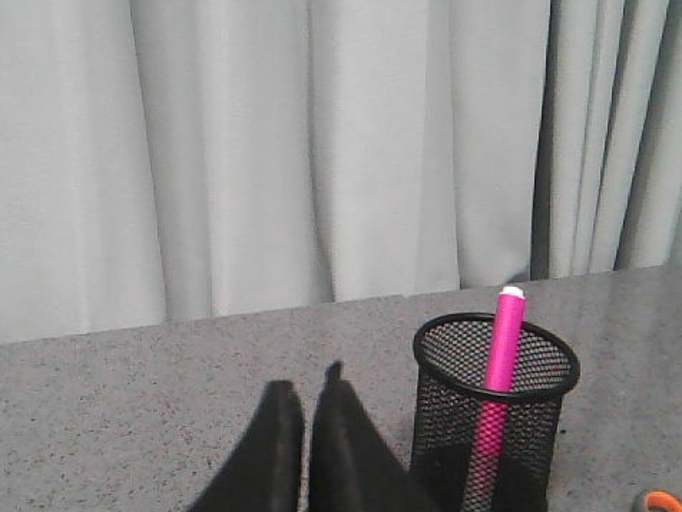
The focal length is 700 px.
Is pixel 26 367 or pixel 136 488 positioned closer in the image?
pixel 136 488

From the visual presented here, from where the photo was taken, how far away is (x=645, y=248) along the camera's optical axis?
0.795m

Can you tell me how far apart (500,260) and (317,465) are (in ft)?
2.248

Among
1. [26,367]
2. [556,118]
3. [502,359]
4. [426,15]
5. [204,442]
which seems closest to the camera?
[502,359]

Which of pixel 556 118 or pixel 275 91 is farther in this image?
pixel 556 118

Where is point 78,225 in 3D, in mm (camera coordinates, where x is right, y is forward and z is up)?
(-207, 550, 24)

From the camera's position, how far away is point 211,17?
0.526m

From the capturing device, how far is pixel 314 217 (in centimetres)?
65.7

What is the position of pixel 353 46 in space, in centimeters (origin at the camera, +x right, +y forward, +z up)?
(1.0, 58.3, 17.4)

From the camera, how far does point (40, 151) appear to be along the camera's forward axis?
0.539 metres

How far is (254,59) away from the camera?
0.554 meters

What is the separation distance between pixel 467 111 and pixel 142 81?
12.14 inches

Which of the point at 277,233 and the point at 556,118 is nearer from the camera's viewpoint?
the point at 277,233

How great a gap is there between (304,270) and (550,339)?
286mm

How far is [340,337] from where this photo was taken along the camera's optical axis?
0.601 metres

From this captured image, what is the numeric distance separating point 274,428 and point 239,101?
49.1 cm

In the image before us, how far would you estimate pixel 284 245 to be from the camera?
631 millimetres

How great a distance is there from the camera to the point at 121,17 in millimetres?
507

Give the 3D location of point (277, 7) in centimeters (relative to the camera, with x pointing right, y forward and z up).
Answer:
(-5.1, 56.1, 19.9)

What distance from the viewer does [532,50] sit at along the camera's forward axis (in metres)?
0.672

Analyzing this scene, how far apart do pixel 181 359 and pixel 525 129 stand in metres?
0.399

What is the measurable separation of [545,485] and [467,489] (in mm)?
46

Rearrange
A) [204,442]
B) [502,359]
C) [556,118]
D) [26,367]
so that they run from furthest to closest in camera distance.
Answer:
[556,118]
[26,367]
[204,442]
[502,359]
